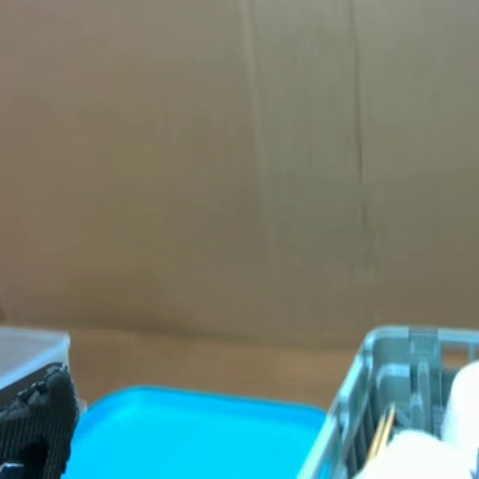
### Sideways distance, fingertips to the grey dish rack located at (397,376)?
My estimate is 4.1 inches right.

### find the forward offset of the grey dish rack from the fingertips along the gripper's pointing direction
12.2 inches ahead.

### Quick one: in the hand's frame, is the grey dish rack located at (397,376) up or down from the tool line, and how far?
It's 11.3 inches down in the gripper's frame.

